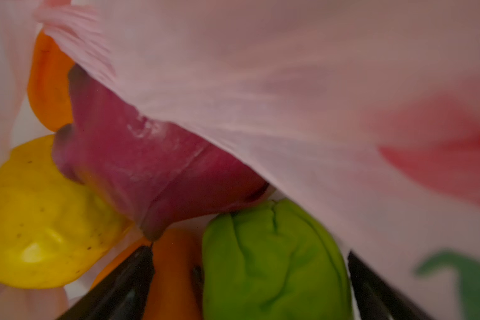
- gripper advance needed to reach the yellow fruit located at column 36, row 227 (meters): 0.007
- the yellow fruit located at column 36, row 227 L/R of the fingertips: left
